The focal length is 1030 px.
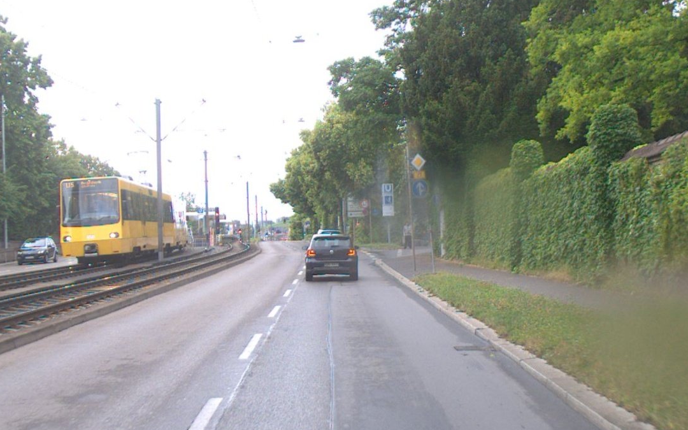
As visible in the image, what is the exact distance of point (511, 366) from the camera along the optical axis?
11.5 m

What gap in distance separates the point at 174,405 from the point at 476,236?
2879cm

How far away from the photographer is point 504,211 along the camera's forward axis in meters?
32.2

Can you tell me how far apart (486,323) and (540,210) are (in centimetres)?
1198

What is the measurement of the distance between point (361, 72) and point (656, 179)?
36229 mm

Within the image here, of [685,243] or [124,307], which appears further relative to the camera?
[124,307]

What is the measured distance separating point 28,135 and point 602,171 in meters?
58.8

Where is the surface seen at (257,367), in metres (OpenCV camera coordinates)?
(-0.99, 1.68, 11.87)

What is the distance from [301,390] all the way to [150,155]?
4860 cm

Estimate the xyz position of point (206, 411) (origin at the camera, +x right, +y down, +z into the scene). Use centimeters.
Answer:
(-121, 164, 906)

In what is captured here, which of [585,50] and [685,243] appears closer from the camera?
[685,243]

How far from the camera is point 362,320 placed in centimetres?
1823

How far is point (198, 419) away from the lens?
873cm

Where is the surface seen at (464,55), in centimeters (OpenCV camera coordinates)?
(474, -601, 4057)

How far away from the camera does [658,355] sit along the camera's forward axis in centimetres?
1008

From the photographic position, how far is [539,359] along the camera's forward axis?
1162 cm

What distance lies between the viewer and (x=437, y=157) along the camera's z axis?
125 feet

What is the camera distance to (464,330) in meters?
15.9

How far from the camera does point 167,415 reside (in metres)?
8.85

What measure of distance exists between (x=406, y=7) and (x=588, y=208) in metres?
32.1

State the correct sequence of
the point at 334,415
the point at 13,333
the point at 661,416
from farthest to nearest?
the point at 13,333
the point at 334,415
the point at 661,416

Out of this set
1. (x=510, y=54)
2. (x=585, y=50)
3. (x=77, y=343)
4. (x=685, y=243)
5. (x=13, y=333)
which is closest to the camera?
(x=77, y=343)

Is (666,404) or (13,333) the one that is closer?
(666,404)
